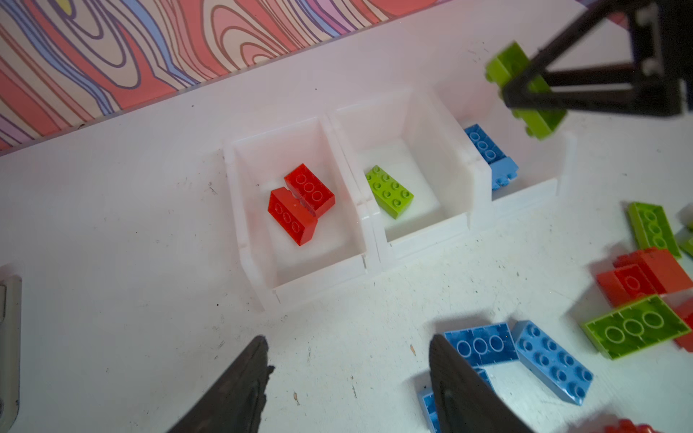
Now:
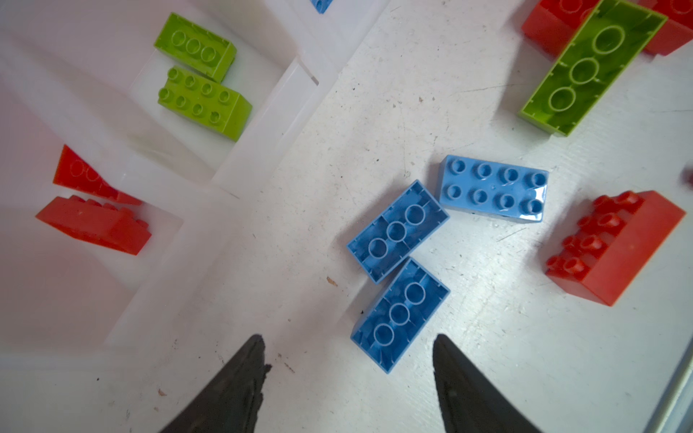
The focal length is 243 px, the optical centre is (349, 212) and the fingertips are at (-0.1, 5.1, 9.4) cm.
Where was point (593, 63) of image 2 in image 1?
[640, 326]
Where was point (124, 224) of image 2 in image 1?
[313, 227]
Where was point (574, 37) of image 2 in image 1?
[632, 304]
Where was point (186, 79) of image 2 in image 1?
[383, 174]
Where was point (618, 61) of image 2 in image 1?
[656, 335]
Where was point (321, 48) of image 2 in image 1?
[481, 215]
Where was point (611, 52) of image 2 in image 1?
[653, 328]
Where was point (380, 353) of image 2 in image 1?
[432, 424]
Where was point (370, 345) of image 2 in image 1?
[431, 413]
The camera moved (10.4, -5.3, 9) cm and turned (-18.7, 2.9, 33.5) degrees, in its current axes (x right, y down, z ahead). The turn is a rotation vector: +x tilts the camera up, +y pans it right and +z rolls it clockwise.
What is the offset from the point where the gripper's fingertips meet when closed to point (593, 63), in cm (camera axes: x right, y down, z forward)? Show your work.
Match in image 1: (640, 326)
Lens distortion: small
Corrected for the turn = (640, 326) rotated by (18.7, -2.9, -33.5) degrees = (608, 77)
Shift in x = 608 − 593 = 15 px
Pixels from centre = 608 − 349 = 259 px
Depth = (focal length × move right − pixels from centre × move ahead) ÷ shift = (243 × 10.4 − 259 × 9) ÷ 15 = (2527.2 − 2331) ÷ 15 = 196.2 ÷ 15 = 13.1 cm
Right of the camera ≈ 13.2 cm
Down from the camera ≈ -7.5 cm
Offset = (right, down, depth) − fingertips = (13.2, -7.5, 13.1) − (-0.1, 5.1, 9.4) = (13.3, -12.6, 3.7) cm
Would closing now pinch that exact spot? no
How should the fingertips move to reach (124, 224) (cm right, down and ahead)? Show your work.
Match in image 1: (313, 227)
Lens distortion: small
Corrected for the turn = (313, 227) rotated by (18.7, -2.9, -33.5) degrees = (292, 172)
Shift in x = 292 − 124 = 168 px
Pixels from centre = 292 − 349 = -57 px
Depth = (focal length × move right − pixels from centre × move ahead) ÷ shift = (243 × 10.4 − (-57) × 9) ÷ 168 = (2527.2 − (-513)) ÷ 168 = 3040.2 ÷ 168 = 18.1 cm
Right of the camera = (x − centre x) × depth ÷ focal length = (124 − 349) × 18.1 ÷ 243 = -16.8 cm
Down from the camera = (y − centre y) × depth ÷ focal length = (224 − 212) × 18.1 ÷ 243 = 0.9 cm
Offset = (right, down, depth) − fingertips = (-16.8, 0.9, 18.1) − (-0.1, 5.1, 9.4) = (-16.7, -4.2, 8.7) cm
Would closing now pinch that exact spot? no
